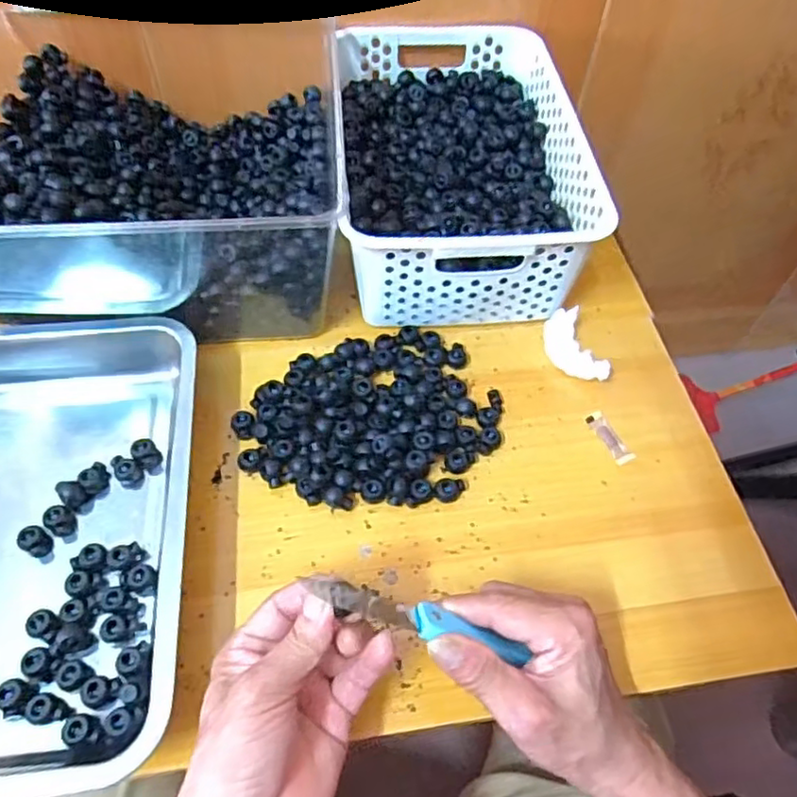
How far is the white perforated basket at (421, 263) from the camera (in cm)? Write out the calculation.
Edges: (478, 24), (478, 324)
True span ~ 27.3 cm
Apparent span = 324 - 24 = 300 px
Focal length ~ 640 px
Distance from the camera = focal length * true span / apparent span = 640 * 27.3 / 300 = 58.2 cm
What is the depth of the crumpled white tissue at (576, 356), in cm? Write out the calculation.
Edges: (559, 308), (601, 382)
True span ~ 6.9 cm
Apparent span = sqrt((601 - 559)**2 + (382 - 308)**2) = 85 px
Distance from the camera = focal length * true span / apparent span = 640 * 6.9 / 85 = 52.0 cm
